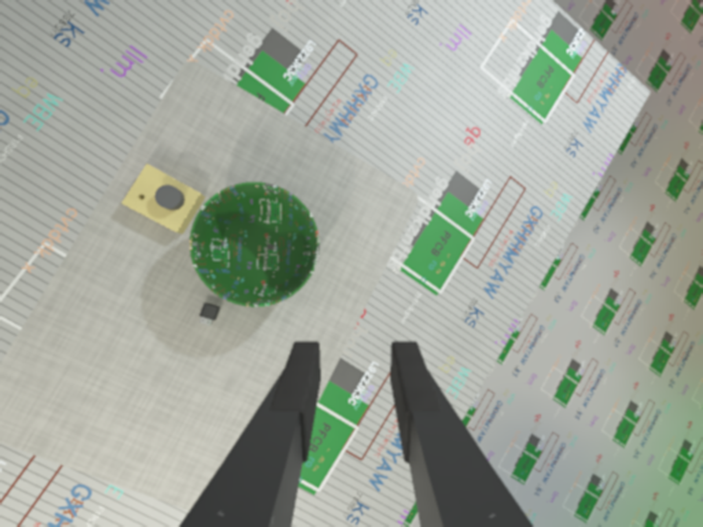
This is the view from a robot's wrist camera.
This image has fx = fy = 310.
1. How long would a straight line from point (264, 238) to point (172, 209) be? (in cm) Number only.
11.2
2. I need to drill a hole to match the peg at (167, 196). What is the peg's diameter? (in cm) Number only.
2.9
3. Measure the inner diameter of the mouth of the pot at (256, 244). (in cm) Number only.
13.4
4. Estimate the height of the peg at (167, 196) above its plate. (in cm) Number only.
1.5
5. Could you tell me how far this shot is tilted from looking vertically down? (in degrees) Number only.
10
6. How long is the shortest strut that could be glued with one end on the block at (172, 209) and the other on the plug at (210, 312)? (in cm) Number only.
9.4
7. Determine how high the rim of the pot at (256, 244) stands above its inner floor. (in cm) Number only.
7.1
